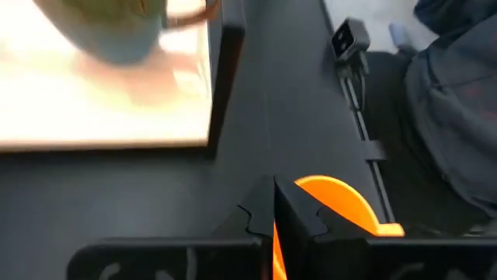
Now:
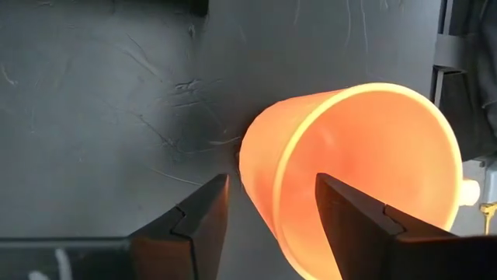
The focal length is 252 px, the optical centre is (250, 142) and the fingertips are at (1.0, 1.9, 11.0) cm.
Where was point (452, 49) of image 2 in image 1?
[375, 148]
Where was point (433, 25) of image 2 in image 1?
[356, 136]
